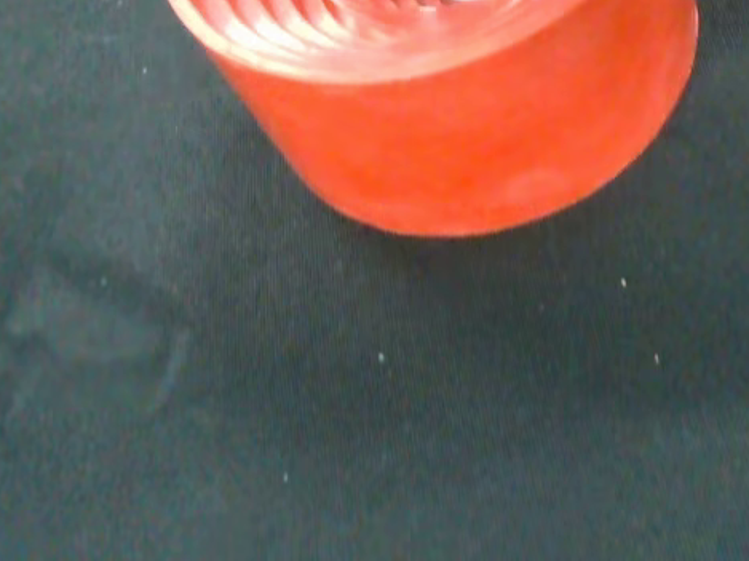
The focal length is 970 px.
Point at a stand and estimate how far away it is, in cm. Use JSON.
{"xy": [476, 130], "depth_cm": 15.7}
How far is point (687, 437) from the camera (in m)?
0.155
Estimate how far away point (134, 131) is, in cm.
21.9
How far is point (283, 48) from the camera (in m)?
0.162
